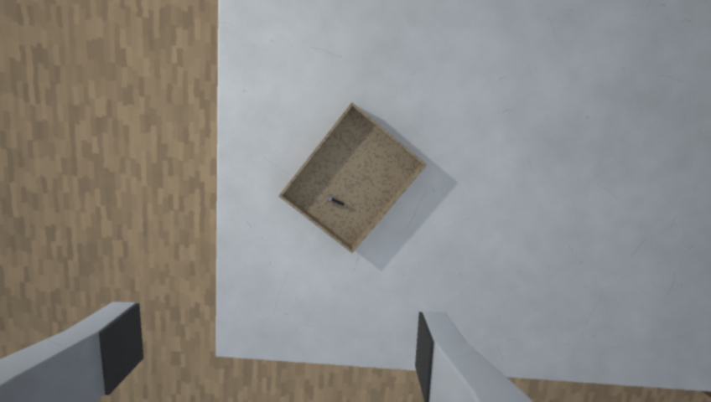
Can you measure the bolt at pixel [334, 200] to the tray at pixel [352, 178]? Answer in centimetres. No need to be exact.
Roughly 3 centimetres.
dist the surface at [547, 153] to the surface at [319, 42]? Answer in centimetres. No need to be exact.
Approximately 28 centimetres.
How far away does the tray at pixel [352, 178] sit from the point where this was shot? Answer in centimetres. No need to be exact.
Looks like 41 centimetres.
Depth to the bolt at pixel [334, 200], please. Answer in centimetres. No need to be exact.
The depth is 41 centimetres.
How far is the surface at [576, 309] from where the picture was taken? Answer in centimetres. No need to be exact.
The depth is 44 centimetres.
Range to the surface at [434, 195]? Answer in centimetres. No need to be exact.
I'd say 42 centimetres.
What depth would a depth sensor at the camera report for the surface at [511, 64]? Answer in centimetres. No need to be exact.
Depth: 39 centimetres.
